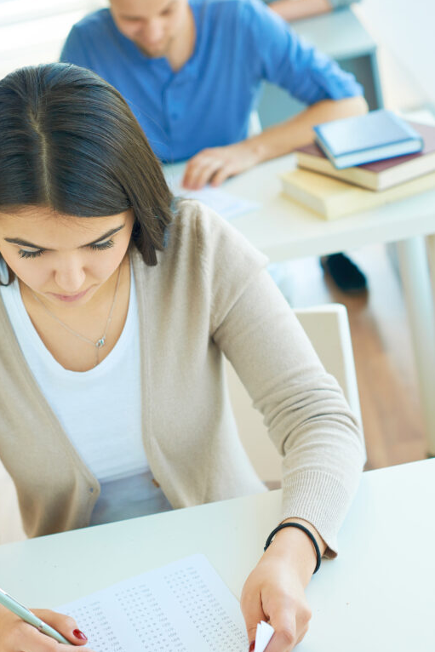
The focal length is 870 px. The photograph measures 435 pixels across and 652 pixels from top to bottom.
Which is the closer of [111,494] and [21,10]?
[111,494]

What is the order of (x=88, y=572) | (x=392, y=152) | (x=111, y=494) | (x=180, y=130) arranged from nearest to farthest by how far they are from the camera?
(x=88, y=572), (x=111, y=494), (x=392, y=152), (x=180, y=130)

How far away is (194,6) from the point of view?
2076mm

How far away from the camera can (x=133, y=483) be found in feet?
4.04

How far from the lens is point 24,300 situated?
1.12 metres

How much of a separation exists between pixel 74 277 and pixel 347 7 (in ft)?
9.00

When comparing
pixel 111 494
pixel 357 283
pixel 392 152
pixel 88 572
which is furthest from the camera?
pixel 357 283

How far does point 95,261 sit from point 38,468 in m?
0.31

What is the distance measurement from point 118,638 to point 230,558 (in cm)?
15

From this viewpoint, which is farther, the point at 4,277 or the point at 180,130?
the point at 180,130

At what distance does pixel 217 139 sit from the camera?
2168 mm

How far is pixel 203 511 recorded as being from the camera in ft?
3.33

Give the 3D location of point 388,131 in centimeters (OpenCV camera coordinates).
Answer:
(33, -38, 168)

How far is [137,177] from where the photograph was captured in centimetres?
100

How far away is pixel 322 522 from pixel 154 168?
455mm

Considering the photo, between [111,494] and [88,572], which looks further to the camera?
[111,494]

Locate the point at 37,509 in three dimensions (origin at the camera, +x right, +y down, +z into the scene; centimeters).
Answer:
(-25, 25, 120)

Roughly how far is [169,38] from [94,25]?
0.23 meters

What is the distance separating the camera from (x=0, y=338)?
3.61ft

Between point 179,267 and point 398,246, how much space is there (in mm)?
976

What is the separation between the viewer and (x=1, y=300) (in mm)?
1107

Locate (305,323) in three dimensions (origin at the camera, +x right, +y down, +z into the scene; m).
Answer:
(0.12, 0.00, 1.23)

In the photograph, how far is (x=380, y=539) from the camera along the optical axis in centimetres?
93
